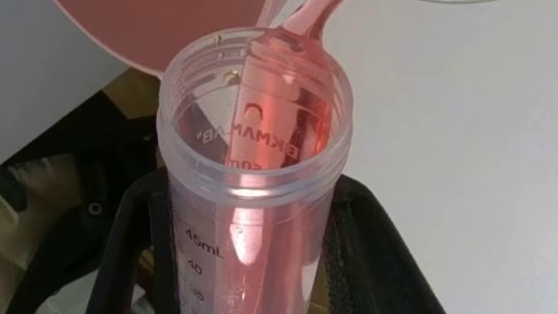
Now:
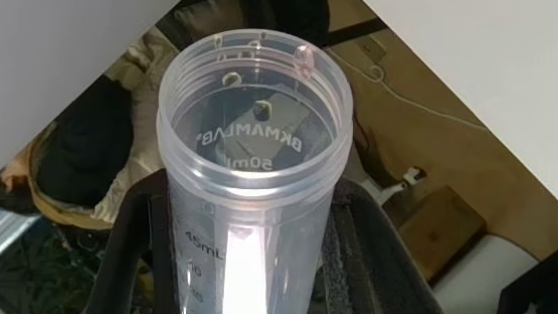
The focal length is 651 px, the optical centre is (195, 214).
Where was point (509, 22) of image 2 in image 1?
[352, 152]
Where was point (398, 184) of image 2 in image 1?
out of view
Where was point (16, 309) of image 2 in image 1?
out of view
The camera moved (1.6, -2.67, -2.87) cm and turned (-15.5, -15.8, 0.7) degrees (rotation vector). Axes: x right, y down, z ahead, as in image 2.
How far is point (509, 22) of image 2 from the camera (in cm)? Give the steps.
Same point in image 1: (352, 152)
Lens distortion: small
Corrected for the turn = (352, 152) rotated by (15.5, 15.8, -0.7) degrees = (580, -60)
Disparity in y = -60 − 22 = -82 px
Pixels from centre = -60 − 214 = -274 px
Depth = (focal length × move down − pixels from centre × move ahead) ÷ disparity = (651 × (-2.67) − (-274) × (-2.87)) ÷ (-82) = (-1738.17 − 786.38) ÷ (-82) = -2524.55 ÷ (-82) = 30.8 cm
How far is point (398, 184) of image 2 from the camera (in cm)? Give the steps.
Same point in image 1: out of view, so can't triangulate
Estimated depth ≈ 260.2 cm
